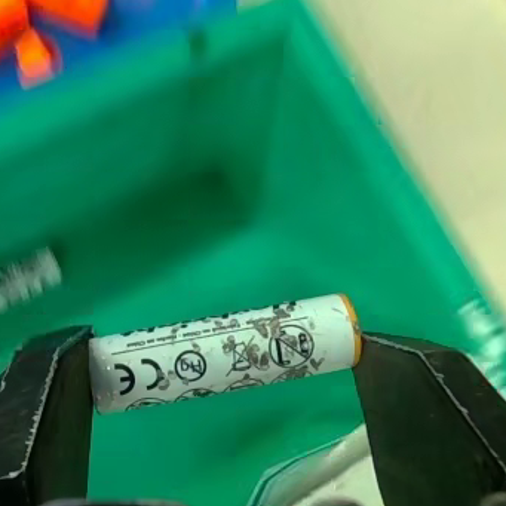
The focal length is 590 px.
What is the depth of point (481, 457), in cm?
6.7
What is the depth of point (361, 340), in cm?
10.6
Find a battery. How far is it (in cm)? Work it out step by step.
Pixel: (209, 356)
Edges: (91, 378), (358, 328)
Span in pixels = sqrt((358 - 91)^2 + (378 - 328)^2) = 272 px
Actual span ≈ 4.9 cm
Distance from the camera = focal length * actual span / span in pixels = 590 * 4.9 / 272 = 10.6 cm
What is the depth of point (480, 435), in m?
0.067
